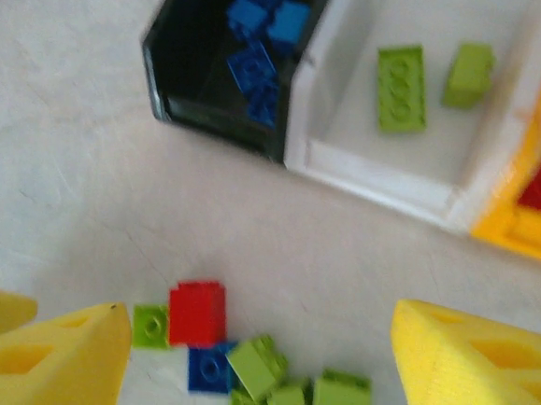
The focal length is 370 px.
The blue brick near x=211, y=374 left of the gripper? True or false?
True
how should the end effector move to reach the green brick near x=402, y=91, relative to itself
10.5 cm to the right, 1.4 cm up, 19.9 cm forward
How much more forward travel do the fingers need to be level with the blue brick near x=211, y=374?
9.8 cm
the red lego near x=196, y=302 or the black container near x=190, y=41 closer to fingers
The red lego
by how far is the blue brick near x=211, y=374 above or below the gripper axis in the wrist cam image
15.6 cm down
